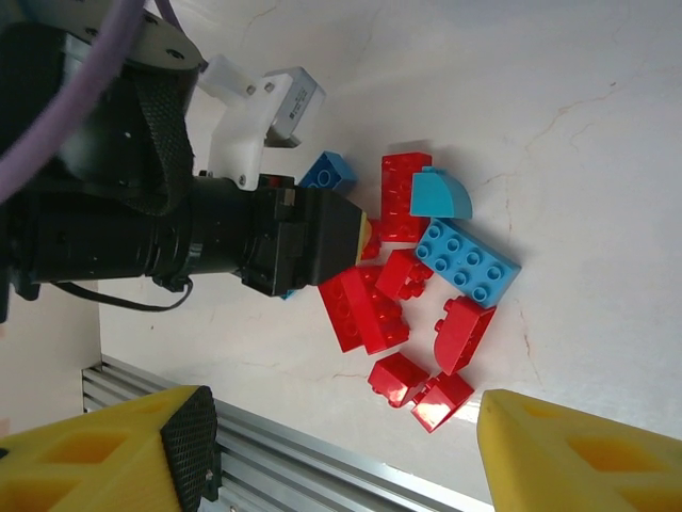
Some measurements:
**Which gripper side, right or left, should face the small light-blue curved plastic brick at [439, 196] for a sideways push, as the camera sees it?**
right

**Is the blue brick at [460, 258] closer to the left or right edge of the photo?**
right

